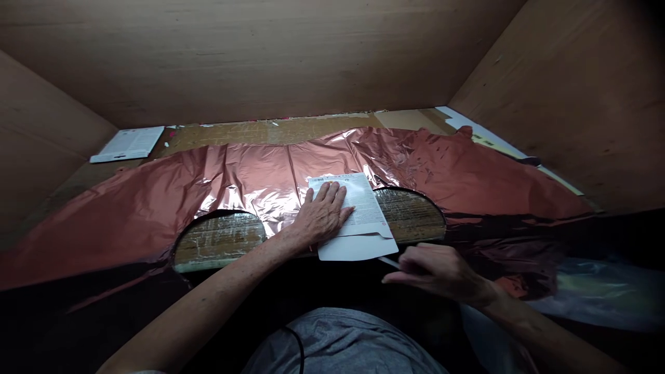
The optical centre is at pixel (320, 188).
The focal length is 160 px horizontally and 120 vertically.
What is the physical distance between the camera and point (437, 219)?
0.328m

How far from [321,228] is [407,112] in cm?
65.3

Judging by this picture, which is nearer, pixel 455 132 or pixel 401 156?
pixel 401 156

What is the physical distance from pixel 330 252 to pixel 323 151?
0.332 meters

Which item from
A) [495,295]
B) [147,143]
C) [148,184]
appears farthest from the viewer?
[147,143]

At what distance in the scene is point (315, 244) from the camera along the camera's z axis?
0.944 ft

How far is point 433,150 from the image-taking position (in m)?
0.449

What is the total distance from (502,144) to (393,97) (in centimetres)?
37.8

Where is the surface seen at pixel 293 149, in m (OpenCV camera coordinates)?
(-0.077, -0.145, 0.462)

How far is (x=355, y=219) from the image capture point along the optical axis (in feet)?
1.034

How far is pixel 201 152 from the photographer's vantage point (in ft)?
1.485

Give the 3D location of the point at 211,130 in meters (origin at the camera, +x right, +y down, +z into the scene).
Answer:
(-0.360, -0.250, 0.538)

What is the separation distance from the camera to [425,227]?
31.7 centimetres

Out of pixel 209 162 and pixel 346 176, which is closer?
pixel 346 176

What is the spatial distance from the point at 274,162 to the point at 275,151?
56 millimetres

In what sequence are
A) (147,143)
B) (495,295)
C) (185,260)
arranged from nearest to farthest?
(495,295) → (185,260) → (147,143)

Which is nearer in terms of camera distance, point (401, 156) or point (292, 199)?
point (292, 199)

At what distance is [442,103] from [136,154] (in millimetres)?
1028

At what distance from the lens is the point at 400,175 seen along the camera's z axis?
391mm

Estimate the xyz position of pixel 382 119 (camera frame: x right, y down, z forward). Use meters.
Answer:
(0.215, -0.317, 0.572)

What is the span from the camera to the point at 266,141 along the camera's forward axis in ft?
1.627

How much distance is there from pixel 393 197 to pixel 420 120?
17.03 inches

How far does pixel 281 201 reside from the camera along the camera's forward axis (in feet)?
1.147
